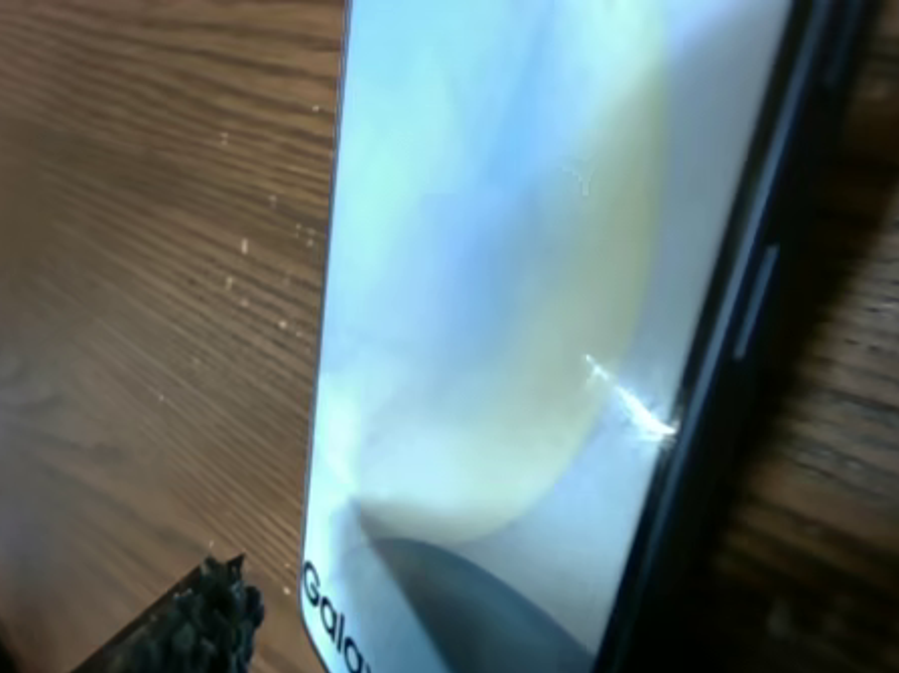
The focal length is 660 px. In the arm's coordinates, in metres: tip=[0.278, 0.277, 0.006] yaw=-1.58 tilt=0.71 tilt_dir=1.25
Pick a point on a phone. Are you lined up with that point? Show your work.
Phone: pixel (579, 138)
Going straight down, the gripper lands at: (448, 579)
Gap right in the image ≈ 0.017 m
Gap up in the image ≈ 0.063 m
Image right, in the arm's axes = (cos(yaw), sin(yaw)) = (cos(-1.58), sin(-1.58)) = (-0.009, -1.000)
Image up, in the arm's axes = (-sin(yaw), cos(yaw)) = (1.000, -0.009)
Move = gap right · image right + gap up · image up = 0.017 · (-0.009, -1.000) + 0.063 · (1.000, -0.009) = (0.063, -0.018) m
Target = tip + move = (0.278, 0.277) + (0.063, -0.018) = (0.341, 0.259) m
Distance to move = √(0.063² + (-0.018)²) = 0.066 m
Lined up (within 0.02 m)? 0.066 ≥ 0.02, so no
